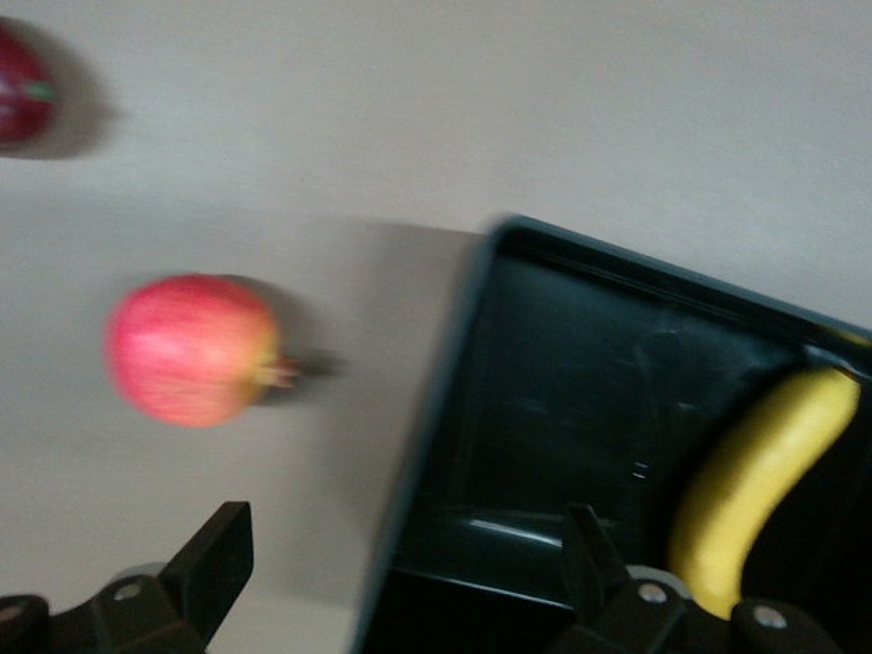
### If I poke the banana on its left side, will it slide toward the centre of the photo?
No

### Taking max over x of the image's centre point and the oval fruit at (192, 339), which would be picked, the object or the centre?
The centre

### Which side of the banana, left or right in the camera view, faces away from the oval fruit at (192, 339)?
Right

